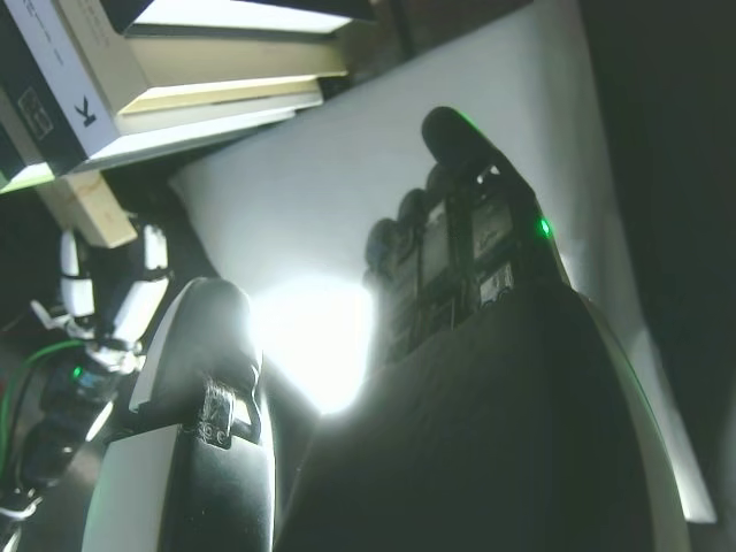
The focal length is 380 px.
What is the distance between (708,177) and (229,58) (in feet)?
1.423

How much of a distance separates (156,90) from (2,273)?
0.516 metres

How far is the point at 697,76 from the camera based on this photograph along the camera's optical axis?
339 mm

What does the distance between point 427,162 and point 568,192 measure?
0.134 meters

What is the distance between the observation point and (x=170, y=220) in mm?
549

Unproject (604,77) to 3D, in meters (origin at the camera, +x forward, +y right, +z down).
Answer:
(0.372, 0.209, -0.214)

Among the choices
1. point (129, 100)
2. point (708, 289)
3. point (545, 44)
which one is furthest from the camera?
point (708, 289)

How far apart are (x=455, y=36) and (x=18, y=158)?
1.015 ft

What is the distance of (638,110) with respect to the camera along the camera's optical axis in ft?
1.225

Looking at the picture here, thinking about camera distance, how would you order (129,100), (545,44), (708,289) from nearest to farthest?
(129,100) → (545,44) → (708,289)

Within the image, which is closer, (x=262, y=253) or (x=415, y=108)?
(x=415, y=108)

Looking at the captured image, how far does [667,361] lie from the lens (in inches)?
19.57

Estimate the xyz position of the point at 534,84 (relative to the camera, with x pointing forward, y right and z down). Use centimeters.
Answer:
(30.6, 11.4, -17.0)

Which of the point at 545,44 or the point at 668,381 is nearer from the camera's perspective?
the point at 545,44

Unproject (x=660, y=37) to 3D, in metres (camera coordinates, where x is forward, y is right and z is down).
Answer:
(0.341, 0.246, -0.236)

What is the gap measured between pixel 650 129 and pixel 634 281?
17.7 centimetres

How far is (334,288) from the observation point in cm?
50.0

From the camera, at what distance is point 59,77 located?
0.172m

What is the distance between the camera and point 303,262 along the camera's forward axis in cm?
50.1

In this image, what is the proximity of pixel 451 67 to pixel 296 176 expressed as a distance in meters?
0.212

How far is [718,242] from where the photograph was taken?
39.3 cm

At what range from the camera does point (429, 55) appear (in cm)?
32.7
